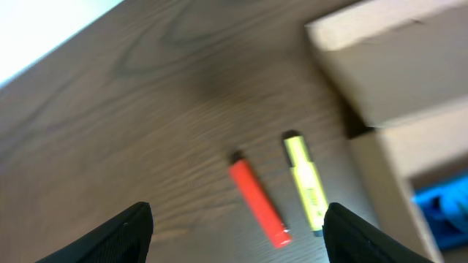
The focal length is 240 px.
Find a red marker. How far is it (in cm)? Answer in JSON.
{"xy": [256, 198], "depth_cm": 26.1}
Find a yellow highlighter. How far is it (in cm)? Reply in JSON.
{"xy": [304, 172], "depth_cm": 27.3}
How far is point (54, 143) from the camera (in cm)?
36.4
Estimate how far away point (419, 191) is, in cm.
24.5
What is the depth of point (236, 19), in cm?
32.7
